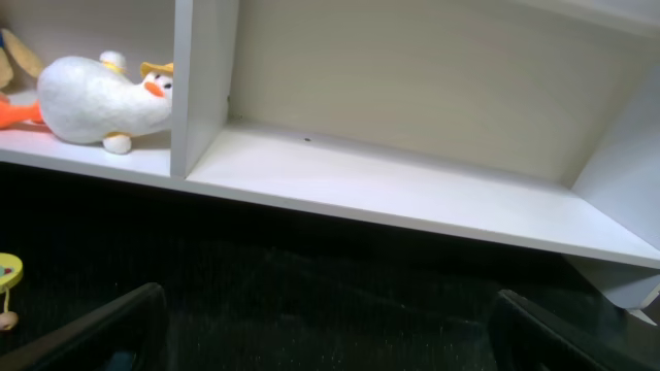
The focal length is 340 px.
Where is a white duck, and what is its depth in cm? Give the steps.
Location: (95, 108)
Opposite edges: (78, 142), (95, 61)
Apparent size = √((95 - 78)² + (142 - 61)²) = 83 px
Physical size ≈ 7.2 cm
Distance from the camera = focal length · physical size / apparent size = 340 · 7.2 / 83 = 29.5 cm
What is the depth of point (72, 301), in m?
0.27
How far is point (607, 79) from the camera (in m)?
0.48
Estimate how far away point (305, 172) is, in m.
0.36
